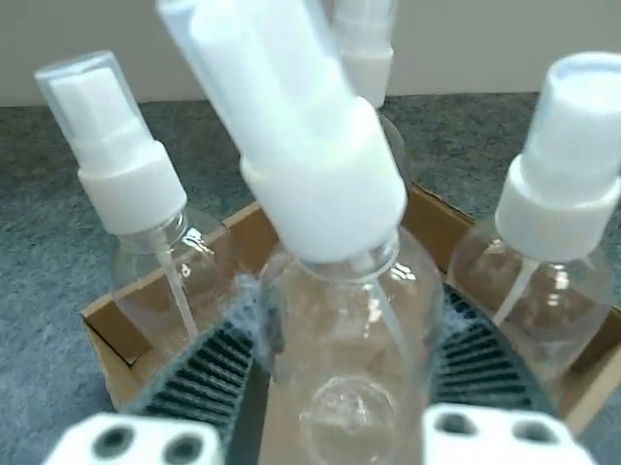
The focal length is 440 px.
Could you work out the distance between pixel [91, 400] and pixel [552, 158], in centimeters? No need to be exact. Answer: About 21 cm, straight-line.
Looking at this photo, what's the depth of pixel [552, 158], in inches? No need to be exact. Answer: The camera is 4 in from pixel [552, 158].
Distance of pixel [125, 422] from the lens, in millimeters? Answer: The depth is 77 mm.
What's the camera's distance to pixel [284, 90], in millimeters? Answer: Close to 68 mm.
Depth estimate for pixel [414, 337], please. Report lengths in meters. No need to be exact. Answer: It's about 0.09 m away.
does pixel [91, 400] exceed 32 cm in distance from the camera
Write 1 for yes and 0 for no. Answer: 0
